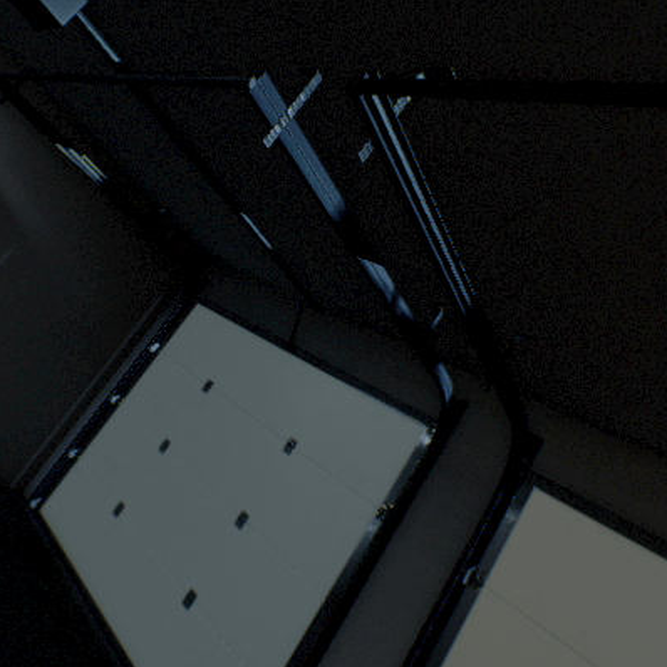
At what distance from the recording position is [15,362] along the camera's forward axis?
384 centimetres

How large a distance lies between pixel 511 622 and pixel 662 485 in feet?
2.95

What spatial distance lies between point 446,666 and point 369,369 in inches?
60.9

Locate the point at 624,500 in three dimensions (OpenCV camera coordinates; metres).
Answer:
(1.27, 0.72, 2.71)

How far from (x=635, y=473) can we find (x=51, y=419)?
397 centimetres

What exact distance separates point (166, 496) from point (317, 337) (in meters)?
1.49

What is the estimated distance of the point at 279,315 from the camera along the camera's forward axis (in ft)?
13.4

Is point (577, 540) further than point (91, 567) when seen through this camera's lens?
No

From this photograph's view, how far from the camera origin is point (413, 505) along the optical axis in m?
3.05

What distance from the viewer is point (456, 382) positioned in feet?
10.8

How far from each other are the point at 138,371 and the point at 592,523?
332 centimetres

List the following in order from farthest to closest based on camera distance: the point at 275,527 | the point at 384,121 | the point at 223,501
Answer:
1. the point at 223,501
2. the point at 275,527
3. the point at 384,121

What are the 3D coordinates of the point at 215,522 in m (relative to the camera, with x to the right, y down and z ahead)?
(-0.76, 1.15, 3.43)

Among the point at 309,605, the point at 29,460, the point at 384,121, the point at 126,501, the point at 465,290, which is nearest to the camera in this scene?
the point at 384,121

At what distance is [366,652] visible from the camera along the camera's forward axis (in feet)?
9.22

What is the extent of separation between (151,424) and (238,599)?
57.3 inches

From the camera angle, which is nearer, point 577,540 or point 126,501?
point 577,540

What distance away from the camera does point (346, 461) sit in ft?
10.8

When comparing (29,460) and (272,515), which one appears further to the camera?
(29,460)

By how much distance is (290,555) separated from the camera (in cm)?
315

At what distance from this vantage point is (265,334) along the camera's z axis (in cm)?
402

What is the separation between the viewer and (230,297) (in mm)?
4414

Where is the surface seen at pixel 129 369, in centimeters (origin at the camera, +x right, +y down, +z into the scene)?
(-171, 29, 436)
